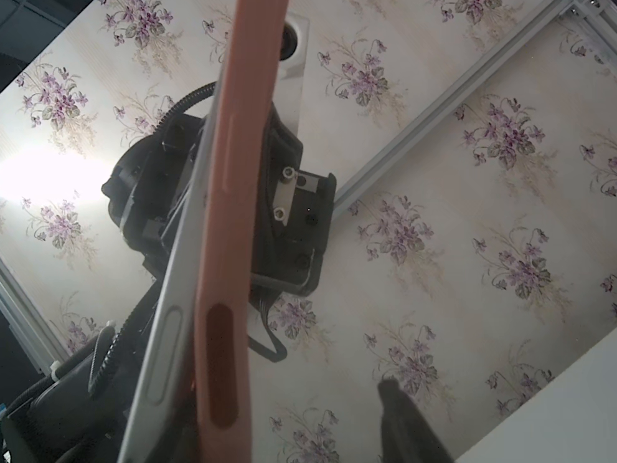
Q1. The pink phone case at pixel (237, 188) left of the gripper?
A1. yes

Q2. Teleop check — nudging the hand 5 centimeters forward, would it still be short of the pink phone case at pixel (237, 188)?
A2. no

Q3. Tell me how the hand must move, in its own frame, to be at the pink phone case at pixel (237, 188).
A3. 1.2 centimeters left, 4.3 centimeters up, 1.8 centimeters forward

